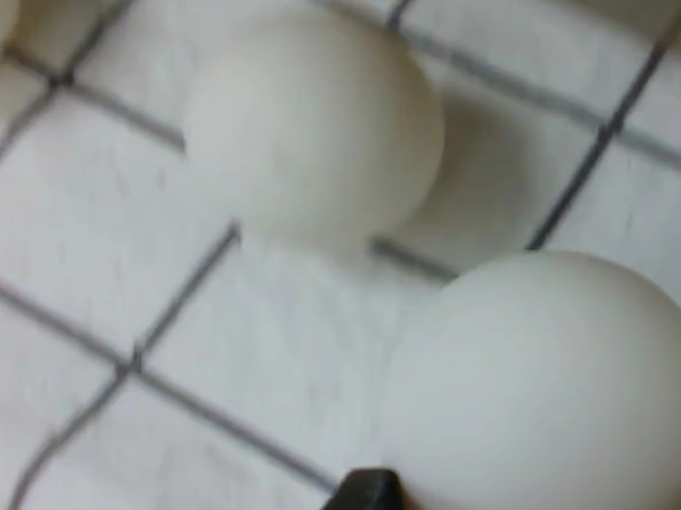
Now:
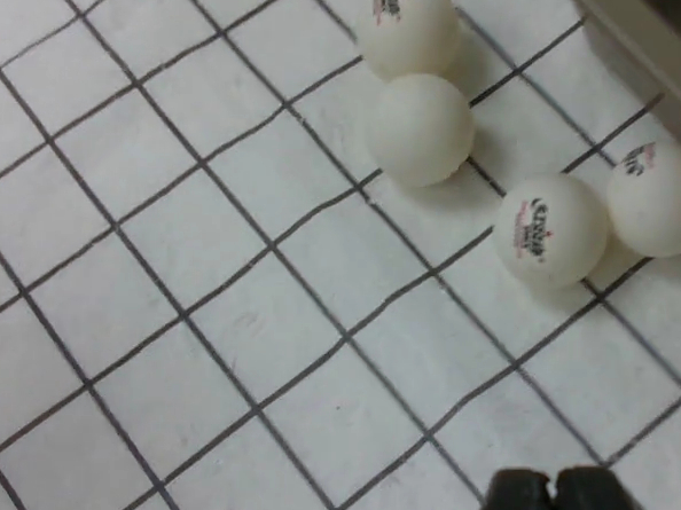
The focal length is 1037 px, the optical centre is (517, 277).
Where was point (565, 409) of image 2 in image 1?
[31, 300]
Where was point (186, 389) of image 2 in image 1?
out of view
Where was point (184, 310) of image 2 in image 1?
out of view
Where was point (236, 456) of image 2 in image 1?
out of view
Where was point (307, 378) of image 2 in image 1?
out of view
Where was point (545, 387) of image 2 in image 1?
out of view
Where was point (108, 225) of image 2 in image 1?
out of view
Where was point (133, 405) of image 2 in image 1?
out of view
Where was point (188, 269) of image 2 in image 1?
out of view
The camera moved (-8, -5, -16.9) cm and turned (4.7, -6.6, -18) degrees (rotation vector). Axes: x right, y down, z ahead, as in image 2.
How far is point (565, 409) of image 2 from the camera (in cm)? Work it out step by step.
In image 1: (31, 300)
Lens distortion: small
With the camera's turn undone = (31, 300) rotated by (-4.7, 6.6, 18) degrees = (171, 254)
Parallax in x = 171 - 565 = -394 px
Pixels from centre = 171 - 517 = -346 px
Depth = (focal length · move right - pixels from centre · move ahead) / parallax = (1037 · (-8) - (-346) · (-16.9)) / (-394) = (-8296 - 5847.4) / (-394) = -14143.4 / (-394) = 35.9 cm
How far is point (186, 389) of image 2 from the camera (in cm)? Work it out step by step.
In image 1: out of view, so can't triangulate
Depth ≈ 37.0 cm
